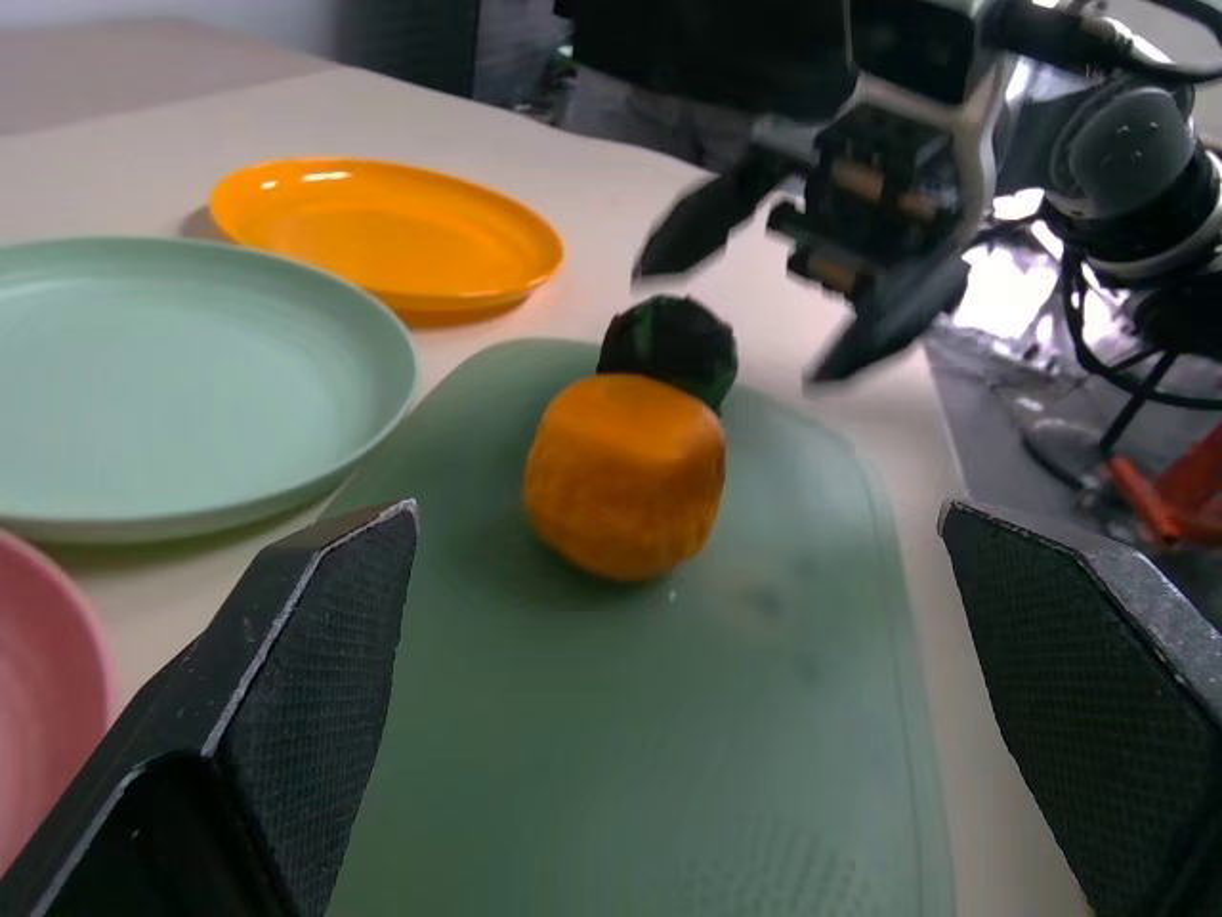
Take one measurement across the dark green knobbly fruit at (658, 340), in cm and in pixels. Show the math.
Actual size ≈ 5.8 cm
Opposite edges: (609, 324), (738, 366)
Size in the image = √((738 − 609)² + (366 − 324)²) = 136 px
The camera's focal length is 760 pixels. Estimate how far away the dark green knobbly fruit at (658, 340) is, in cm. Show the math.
Distance from the camera = focal length × actual size / size in the image = 760 × 5.8 / 136 = 32.4 cm
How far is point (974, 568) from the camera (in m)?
0.092
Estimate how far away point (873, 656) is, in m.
0.263
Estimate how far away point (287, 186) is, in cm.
45.7
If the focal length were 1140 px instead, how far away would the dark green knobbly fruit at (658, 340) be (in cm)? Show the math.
Distance from the camera = focal length × actual size / size in the image = 1140 × 5.8 / 136 = 48.6 cm
